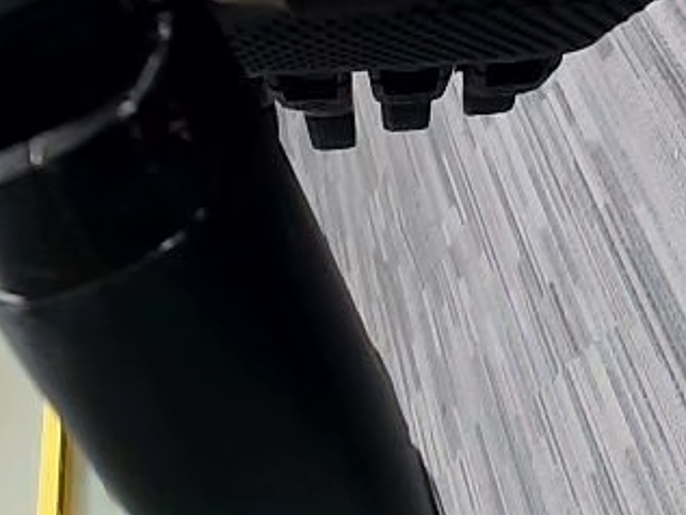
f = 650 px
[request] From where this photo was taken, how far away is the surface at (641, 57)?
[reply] 989 mm
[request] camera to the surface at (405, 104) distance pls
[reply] 156 mm
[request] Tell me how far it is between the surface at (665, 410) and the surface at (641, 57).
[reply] 518 mm
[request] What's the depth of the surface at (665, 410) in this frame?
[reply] 913 mm
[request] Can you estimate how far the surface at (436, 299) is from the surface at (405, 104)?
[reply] 1460 mm
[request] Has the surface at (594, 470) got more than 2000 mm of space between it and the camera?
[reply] no
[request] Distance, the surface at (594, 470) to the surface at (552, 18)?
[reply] 1110 mm
